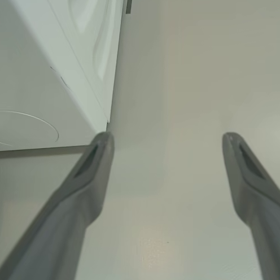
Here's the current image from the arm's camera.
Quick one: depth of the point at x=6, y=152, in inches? approximately 20.1 in
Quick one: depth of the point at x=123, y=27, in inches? approximately 26.4 in
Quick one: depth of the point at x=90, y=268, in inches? approximately 14.9 in
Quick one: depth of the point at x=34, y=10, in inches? approximately 10.3 in
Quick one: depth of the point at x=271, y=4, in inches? approximately 24.3 in
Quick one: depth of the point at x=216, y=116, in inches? approximately 18.8 in
